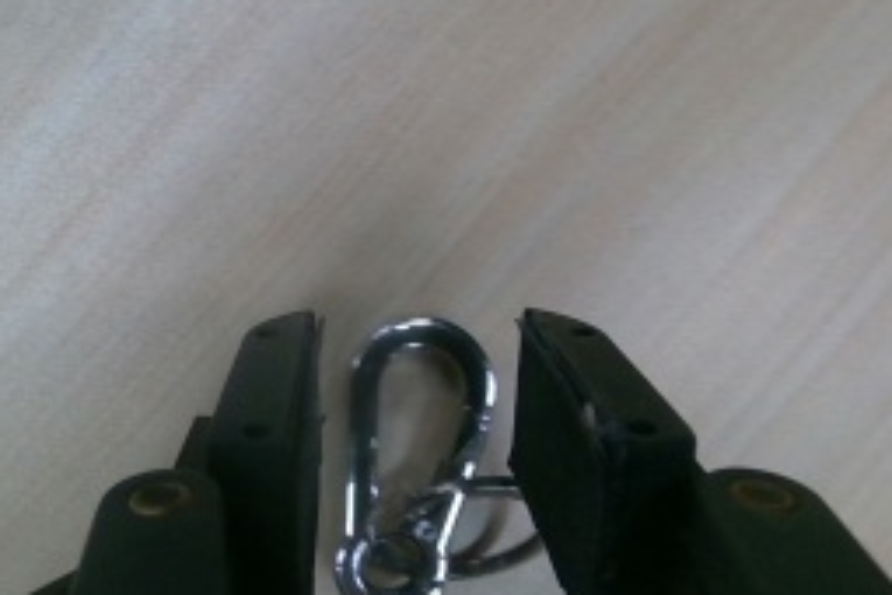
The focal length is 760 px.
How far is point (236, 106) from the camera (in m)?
0.12
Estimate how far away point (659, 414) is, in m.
0.08
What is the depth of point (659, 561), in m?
0.08
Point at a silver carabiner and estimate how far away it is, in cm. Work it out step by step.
Location: (393, 561)
Edges: (376, 332), (443, 583)
Size in pixels = √((443 − 376)² + (583 − 332)²) = 260 px
Real size ≈ 4.4 cm
Distance = focal length × real size / size in pixels = 760 × 4.4 / 260 = 12.9 cm
